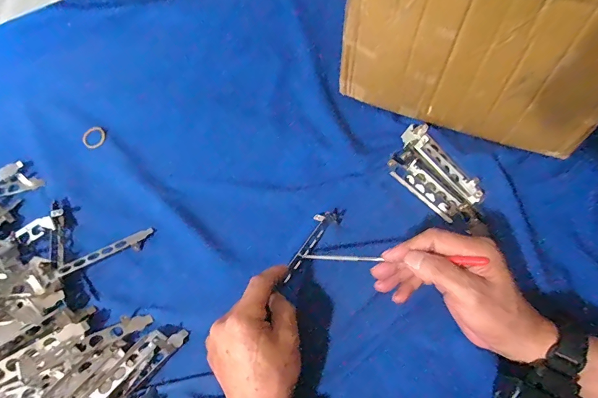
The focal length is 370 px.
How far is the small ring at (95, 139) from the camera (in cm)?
48.8
